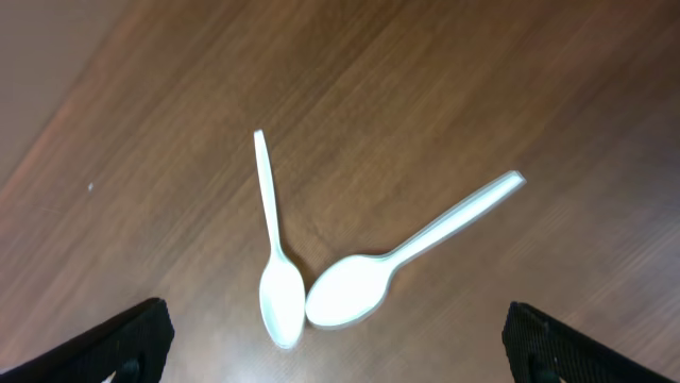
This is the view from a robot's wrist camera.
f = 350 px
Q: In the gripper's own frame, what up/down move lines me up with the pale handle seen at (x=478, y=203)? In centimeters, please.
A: The up/down move of the end effector in its own frame that lines it up with the pale handle seen at (x=478, y=203) is 3.1 cm down.
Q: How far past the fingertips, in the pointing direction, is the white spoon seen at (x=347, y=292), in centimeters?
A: Around 11.3 cm forward.
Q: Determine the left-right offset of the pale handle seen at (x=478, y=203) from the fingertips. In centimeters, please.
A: Close to 9.3 cm to the right.
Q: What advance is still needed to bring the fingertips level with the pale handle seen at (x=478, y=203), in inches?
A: That'd be 5.2 in.
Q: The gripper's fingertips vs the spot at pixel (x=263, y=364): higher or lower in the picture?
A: In the picture, the gripper's fingertips appear higher than the spot at pixel (x=263, y=364).
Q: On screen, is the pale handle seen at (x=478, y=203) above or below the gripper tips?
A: In the picture, the pale handle seen at (x=478, y=203) is above the gripper tips.
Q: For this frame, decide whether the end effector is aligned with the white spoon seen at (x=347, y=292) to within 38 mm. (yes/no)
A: no
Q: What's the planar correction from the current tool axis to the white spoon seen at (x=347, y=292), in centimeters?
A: Move the gripper 0.7 cm to the right and 8.9 cm down.
